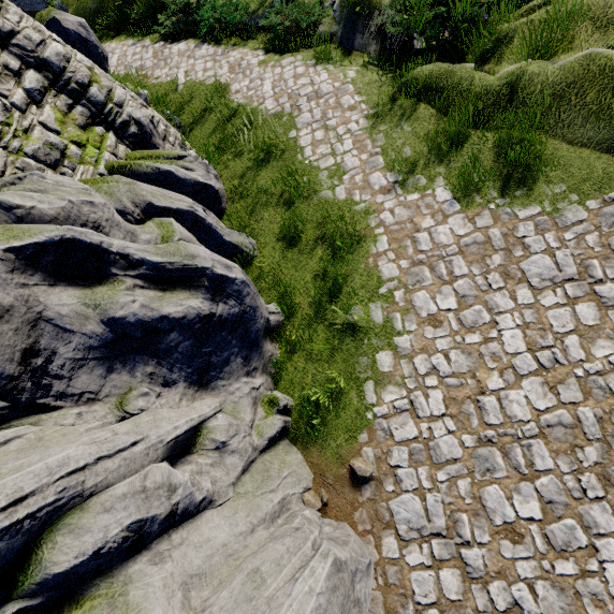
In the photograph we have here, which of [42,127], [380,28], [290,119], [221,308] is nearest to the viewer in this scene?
[221,308]

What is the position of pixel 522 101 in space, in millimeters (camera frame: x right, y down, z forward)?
(3753, -3601, 6147)

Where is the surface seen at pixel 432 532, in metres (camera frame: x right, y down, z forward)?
(1.60, 2.90, 4.50)

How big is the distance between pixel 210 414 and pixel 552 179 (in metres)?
6.21

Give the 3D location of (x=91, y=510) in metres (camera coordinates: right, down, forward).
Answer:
(-1.79, 1.68, 2.78)

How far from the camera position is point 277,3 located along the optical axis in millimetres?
10491

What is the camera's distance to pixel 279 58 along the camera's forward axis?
10101 mm

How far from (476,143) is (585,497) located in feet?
18.5

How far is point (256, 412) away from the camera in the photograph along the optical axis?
488cm

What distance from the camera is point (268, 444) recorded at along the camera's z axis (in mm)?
4772

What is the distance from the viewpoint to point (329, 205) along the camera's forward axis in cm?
687

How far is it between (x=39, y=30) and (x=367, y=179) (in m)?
6.36

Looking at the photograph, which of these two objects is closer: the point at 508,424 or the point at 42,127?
the point at 508,424

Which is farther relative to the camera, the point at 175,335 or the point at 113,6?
the point at 113,6

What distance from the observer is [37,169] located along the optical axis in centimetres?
513

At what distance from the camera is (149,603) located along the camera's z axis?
2811 mm

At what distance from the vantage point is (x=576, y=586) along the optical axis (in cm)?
407

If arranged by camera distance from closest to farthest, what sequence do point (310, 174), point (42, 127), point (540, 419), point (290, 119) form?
point (540, 419) → point (42, 127) → point (310, 174) → point (290, 119)

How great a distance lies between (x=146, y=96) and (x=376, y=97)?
22.2 feet

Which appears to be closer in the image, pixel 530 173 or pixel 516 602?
pixel 516 602

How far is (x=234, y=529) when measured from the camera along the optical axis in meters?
3.74

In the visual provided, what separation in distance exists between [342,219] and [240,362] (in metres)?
3.45

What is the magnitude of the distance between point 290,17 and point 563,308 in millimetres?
11173
